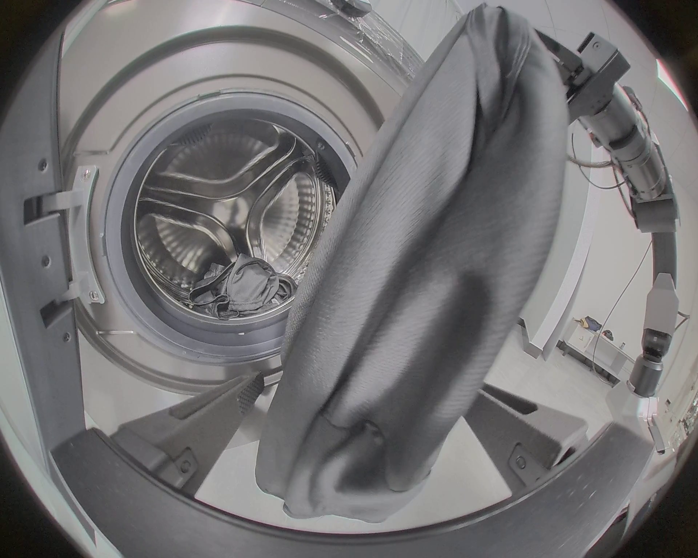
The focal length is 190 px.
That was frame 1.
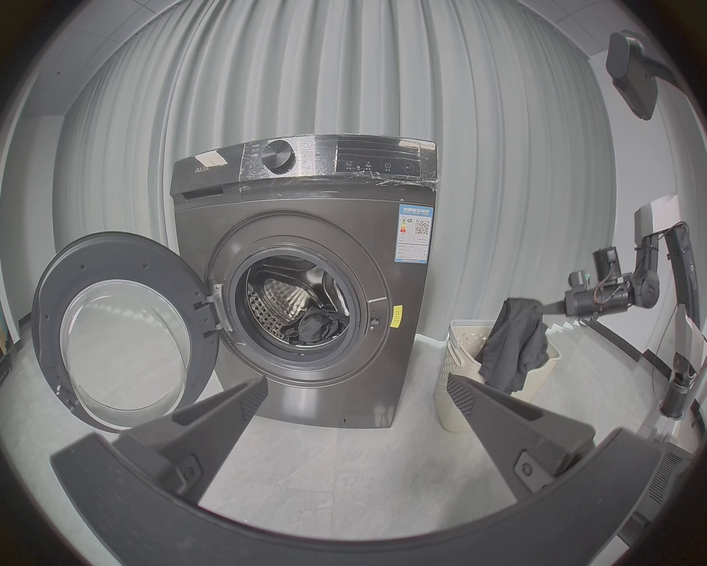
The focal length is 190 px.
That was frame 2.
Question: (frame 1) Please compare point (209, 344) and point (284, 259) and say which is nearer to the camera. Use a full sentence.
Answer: Weighing point (209, 344) against point (284, 259) for camera distance, the nearer is point (209, 344).

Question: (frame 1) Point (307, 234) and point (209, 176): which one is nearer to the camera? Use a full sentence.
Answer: The nearer to the camera, of point (307, 234) and point (209, 176), is point (209, 176).

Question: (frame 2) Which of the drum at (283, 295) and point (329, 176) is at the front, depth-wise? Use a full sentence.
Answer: Between the drum at (283, 295) and point (329, 176), the lens is nearest to point (329, 176).

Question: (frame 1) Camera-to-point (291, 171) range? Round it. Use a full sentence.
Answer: The z-distance from the camera to point (291, 171) is 0.45 meters.

